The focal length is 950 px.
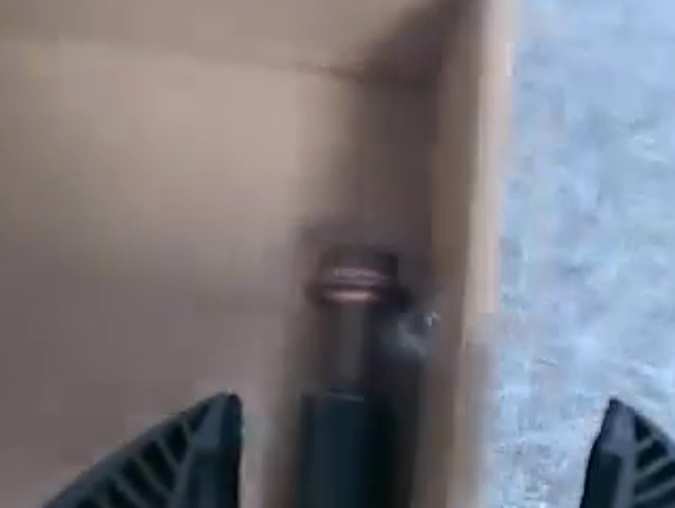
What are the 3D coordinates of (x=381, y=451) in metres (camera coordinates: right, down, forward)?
(0.008, 0.036, 0.172)

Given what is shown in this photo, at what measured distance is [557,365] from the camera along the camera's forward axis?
19.7 centimetres

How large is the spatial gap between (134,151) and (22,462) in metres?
0.068

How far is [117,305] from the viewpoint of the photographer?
194 mm

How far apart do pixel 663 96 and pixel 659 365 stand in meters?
0.063

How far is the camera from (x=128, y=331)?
0.192m

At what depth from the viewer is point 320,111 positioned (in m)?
0.208

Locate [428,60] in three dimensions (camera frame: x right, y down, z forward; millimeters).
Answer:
(19, -41, 201)

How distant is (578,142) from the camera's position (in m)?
0.214

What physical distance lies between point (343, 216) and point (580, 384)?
0.195ft

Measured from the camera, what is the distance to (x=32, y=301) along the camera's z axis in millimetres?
193

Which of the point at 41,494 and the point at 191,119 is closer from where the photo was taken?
the point at 41,494

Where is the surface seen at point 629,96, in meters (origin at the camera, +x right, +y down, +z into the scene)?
(0.066, -0.036, 0.218)

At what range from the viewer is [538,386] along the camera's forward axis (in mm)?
195

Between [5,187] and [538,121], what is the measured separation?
0.117 meters

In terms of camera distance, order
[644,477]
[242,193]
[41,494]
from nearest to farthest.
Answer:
[644,477] < [41,494] < [242,193]

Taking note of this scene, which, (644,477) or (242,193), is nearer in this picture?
(644,477)

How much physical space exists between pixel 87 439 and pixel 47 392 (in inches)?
0.49

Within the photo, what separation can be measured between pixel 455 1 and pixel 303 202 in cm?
5.2

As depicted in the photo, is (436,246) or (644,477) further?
(436,246)

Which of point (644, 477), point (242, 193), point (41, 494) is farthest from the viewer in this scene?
point (242, 193)

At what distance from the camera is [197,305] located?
0.638 ft

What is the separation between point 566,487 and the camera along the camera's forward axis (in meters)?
0.189
